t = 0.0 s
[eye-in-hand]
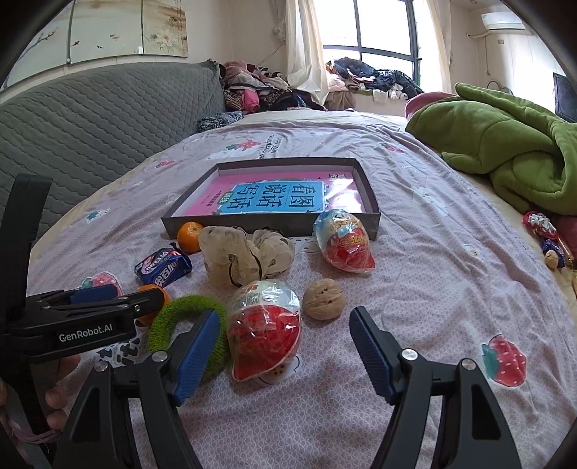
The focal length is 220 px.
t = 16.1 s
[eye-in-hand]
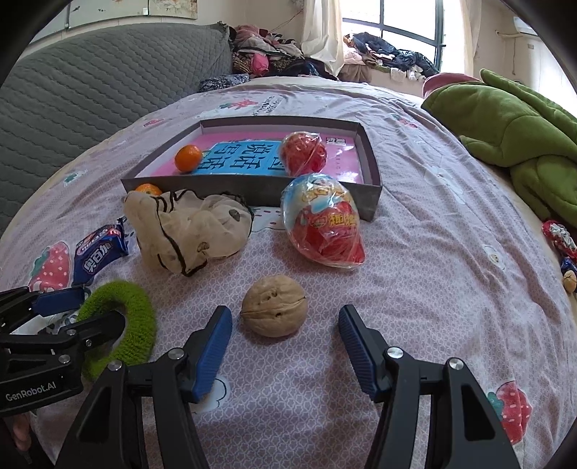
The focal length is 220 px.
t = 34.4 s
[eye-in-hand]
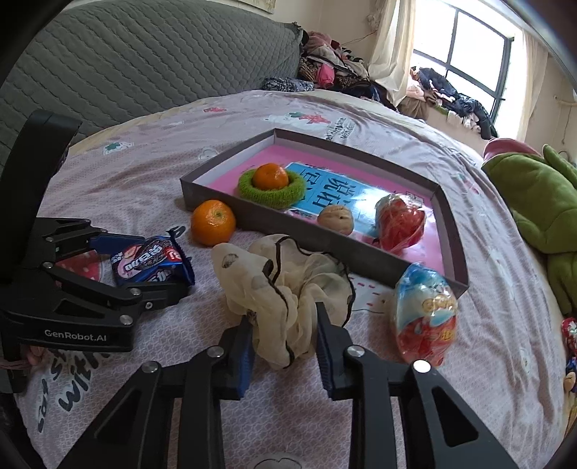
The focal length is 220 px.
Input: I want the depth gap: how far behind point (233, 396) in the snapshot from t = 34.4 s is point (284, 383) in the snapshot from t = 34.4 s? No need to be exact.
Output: 4 centimeters.
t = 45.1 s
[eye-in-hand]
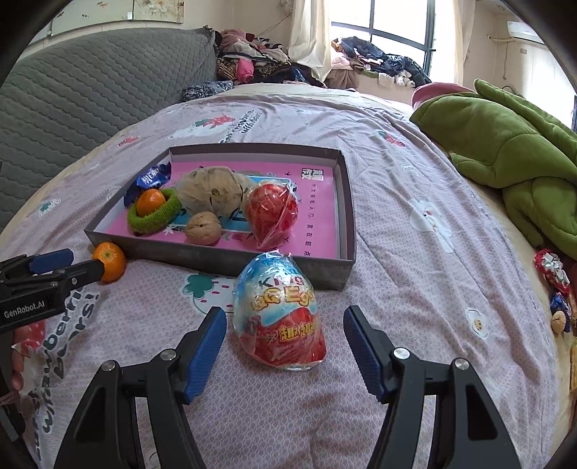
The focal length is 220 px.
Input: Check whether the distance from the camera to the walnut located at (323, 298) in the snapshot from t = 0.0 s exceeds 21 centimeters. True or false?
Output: False.
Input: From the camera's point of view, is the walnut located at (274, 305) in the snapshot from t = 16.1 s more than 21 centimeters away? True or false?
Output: False.
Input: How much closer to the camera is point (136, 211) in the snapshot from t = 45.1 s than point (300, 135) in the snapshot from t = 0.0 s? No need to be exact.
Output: 44 centimeters.
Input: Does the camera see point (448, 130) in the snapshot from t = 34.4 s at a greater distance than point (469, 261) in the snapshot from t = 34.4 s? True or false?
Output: True.
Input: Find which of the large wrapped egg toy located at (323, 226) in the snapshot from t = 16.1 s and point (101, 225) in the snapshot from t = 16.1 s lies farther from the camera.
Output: Point (101, 225) in the snapshot from t = 16.1 s.
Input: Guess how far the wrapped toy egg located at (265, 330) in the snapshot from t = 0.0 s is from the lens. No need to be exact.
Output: 12 centimeters.
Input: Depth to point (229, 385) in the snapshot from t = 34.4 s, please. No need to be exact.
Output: 6 centimeters.
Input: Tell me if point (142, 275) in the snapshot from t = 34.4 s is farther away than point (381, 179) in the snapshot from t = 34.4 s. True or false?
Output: False.
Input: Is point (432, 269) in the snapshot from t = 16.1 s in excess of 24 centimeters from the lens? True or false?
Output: False.
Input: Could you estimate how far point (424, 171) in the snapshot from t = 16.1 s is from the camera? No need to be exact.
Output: 26 centimeters.
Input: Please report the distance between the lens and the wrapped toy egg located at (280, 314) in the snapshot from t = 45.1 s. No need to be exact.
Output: 11 centimeters.
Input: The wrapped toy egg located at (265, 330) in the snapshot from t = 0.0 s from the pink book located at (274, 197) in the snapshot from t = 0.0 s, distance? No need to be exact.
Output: 26 centimeters.
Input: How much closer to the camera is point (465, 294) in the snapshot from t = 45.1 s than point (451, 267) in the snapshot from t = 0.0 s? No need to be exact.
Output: 4 centimeters.
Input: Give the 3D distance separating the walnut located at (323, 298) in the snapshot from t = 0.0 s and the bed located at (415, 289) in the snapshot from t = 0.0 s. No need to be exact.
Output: 10 centimeters.
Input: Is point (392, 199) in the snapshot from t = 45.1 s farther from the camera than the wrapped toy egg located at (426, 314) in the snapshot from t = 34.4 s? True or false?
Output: True.
